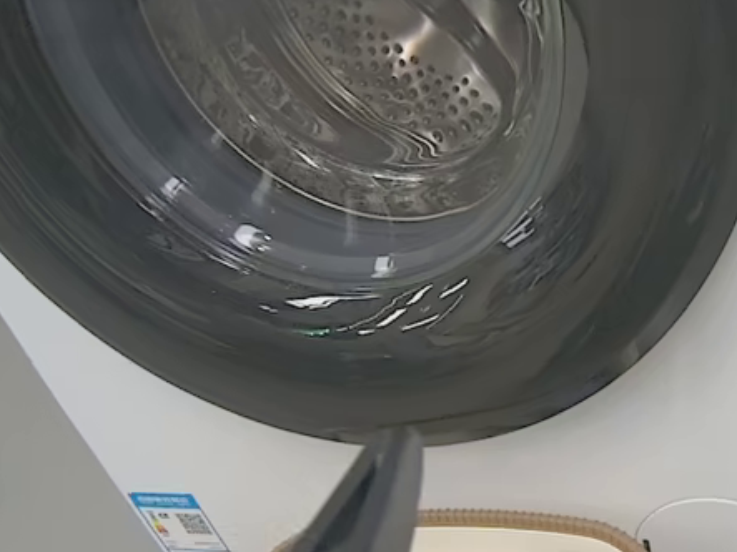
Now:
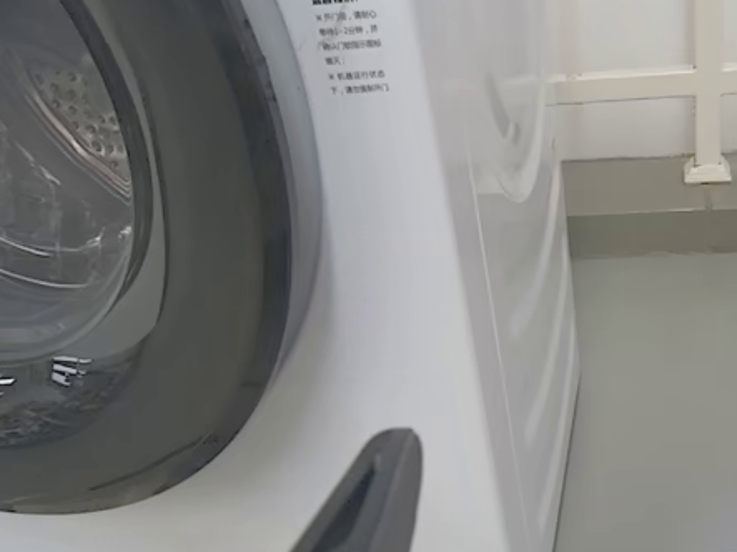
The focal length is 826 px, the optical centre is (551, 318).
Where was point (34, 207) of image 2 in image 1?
[395, 125]
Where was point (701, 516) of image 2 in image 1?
out of view
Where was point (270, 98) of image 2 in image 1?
out of view
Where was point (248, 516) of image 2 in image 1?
[598, 445]
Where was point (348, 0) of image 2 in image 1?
out of view
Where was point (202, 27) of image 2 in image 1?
out of view
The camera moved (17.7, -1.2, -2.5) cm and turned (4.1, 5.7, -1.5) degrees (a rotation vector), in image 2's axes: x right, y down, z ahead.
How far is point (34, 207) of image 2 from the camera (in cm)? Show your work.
In image 1: (395, 125)
Lens distortion: small
With the camera's turn undone = (395, 125) rotated by (-4.1, -5.7, 1.5) degrees = (315, 178)
Shift in x = 315 - 34 = 281 px
Pixels from centre = 315 - 551 = -236 px
Depth = (focal length * move right - pixels from centre * move ahead) / shift = (826 * 17.7 - (-236) * (-2.5)) / 281 = (14620.2 - 590) / 281 = 14030.2 / 281 = 49.9 cm
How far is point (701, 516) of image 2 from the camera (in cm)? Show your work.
In image 1: out of view, so can't triangulate
Estimated depth ≈ 75.1 cm
